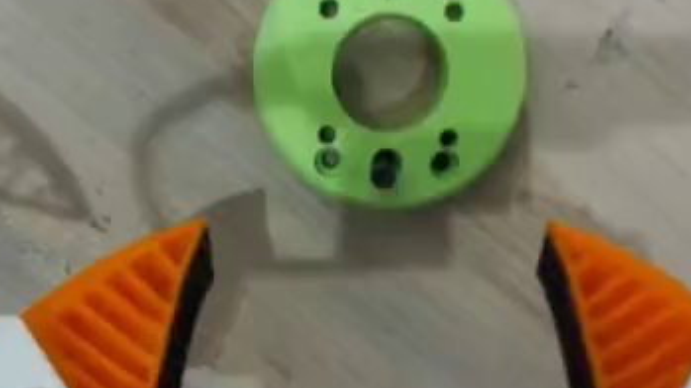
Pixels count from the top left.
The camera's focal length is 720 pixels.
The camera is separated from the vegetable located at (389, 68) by 248 millimetres.
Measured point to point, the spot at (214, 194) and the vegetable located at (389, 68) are 75 millimetres apart.
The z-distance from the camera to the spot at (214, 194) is 255 millimetres.
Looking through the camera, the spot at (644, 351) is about 164 millimetres away.
